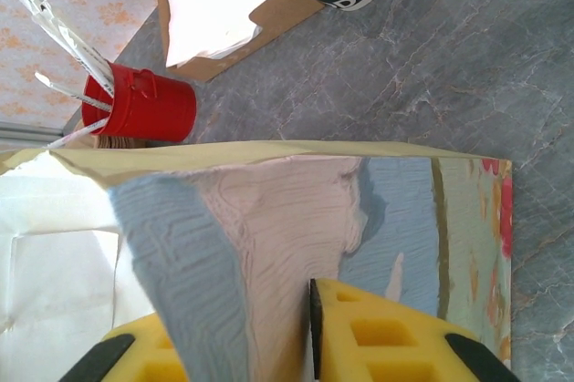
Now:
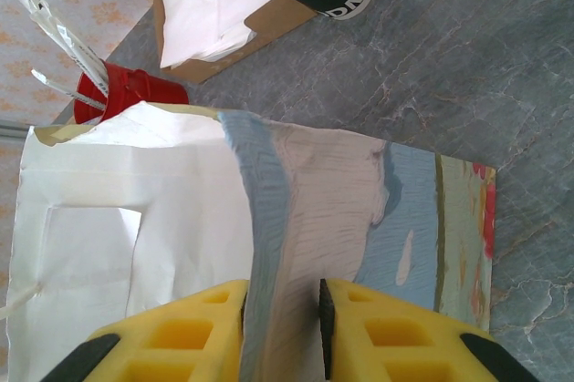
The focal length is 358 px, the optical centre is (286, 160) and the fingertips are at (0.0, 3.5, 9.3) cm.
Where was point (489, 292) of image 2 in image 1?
[509, 293]
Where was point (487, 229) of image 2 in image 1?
[504, 227]
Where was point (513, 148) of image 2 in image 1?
[537, 141]
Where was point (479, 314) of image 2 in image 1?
[498, 320]
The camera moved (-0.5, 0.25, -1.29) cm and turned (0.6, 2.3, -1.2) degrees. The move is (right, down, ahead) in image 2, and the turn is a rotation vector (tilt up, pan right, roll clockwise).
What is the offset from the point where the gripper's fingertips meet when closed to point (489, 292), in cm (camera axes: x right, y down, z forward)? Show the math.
In image 1: (509, 293)
Lens distortion: small
With the camera's turn undone = (509, 293) rotated by (-0.6, -2.3, 1.2) degrees = (488, 299)
Parallax in y = 299 - 292 = 7 px, too small to triangulate
Depth by eye ≈ 26.0 cm
Right of the camera ≈ 14.9 cm
Down from the camera ≈ 9.7 cm
Offset = (right, down, depth) - fingertips = (14.9, 9.7, 26.0) - (0.0, 3.5, 9.3) = (14.9, 6.2, 16.7) cm
Would closing now pinch that exact spot? no
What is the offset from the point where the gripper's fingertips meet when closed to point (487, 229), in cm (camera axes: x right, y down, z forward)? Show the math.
In image 1: (504, 227)
Lens distortion: small
With the camera's turn undone = (504, 227) rotated by (-0.6, -2.3, 1.2) degrees = (484, 234)
Parallax in y = 234 - 229 = 5 px, too small to triangulate
Depth by eye ≈ 25.9 cm
Right of the camera ≈ 14.7 cm
Down from the camera ≈ 5.1 cm
Offset = (right, down, depth) - fingertips = (14.7, 5.1, 25.9) - (0.0, 3.5, 9.3) = (14.7, 1.6, 16.6) cm
Would closing now pinch that exact spot? no
